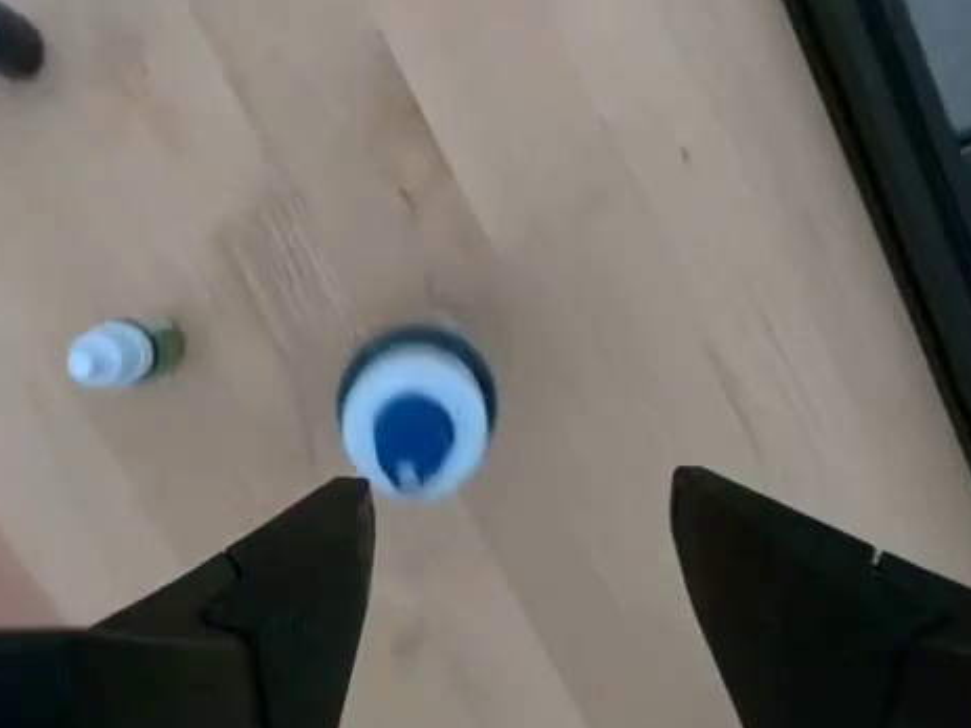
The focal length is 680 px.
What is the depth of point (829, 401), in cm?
23.3
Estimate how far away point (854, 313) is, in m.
0.23
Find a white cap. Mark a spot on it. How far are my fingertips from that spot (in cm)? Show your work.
Where the fingertips would meet: pixel (521, 491), depth ≈ 10.9 cm
White cap: pixel (110, 361), depth ≈ 18.1 cm
Ahead = object depth − fingertip depth = 18.1 − 10.9 = 7.2 cm
Right of the fingertips ≈ -10.3 cm
Down from the fingertips ≈ -2.2 cm
Distance = √(ahead² + right² + down²) = √(7.2² + (-10.3)² + (-2.2)²) = 12.8 cm
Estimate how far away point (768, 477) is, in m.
0.24
